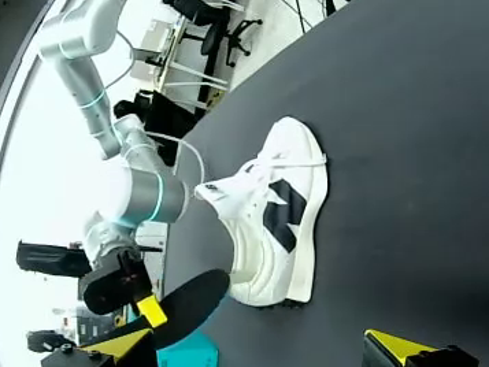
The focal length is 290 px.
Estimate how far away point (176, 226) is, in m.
1.07
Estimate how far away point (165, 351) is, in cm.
55.8
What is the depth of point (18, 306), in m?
2.41
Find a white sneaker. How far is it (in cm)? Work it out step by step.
Location: (267, 206)
Endpoints: (255, 159), (304, 302)
Size in the image = √((304 − 255)² + (302 − 159)²) = 151 px
Physical size ≈ 21.6 cm
Distance = focal length × physical size / size in the image = 290 × 21.6 / 151 = 41.5 cm
